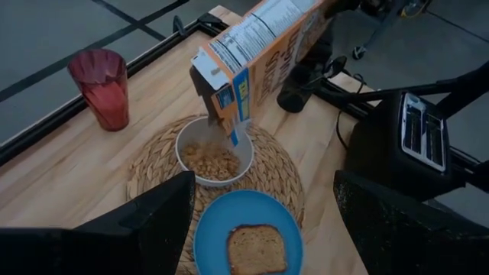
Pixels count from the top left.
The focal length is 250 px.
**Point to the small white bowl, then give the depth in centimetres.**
(214, 156), 49.7 cm

